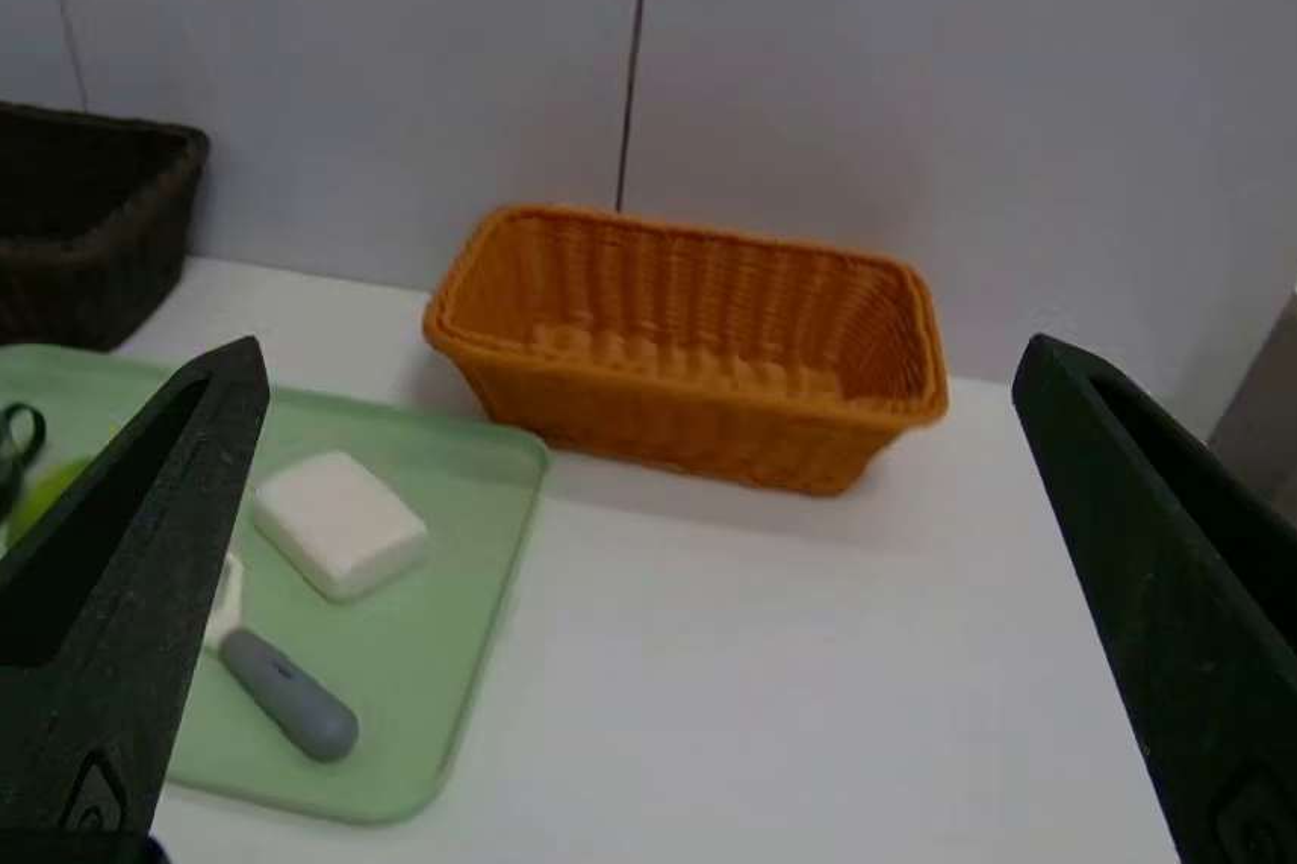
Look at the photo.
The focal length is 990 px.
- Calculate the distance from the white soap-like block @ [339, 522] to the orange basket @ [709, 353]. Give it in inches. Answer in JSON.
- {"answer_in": 11.8}
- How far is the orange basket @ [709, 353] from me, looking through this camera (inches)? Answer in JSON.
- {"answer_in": 27.1}
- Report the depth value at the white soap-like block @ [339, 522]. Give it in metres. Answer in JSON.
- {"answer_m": 0.506}
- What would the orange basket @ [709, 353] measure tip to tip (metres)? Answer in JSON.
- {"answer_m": 0.288}
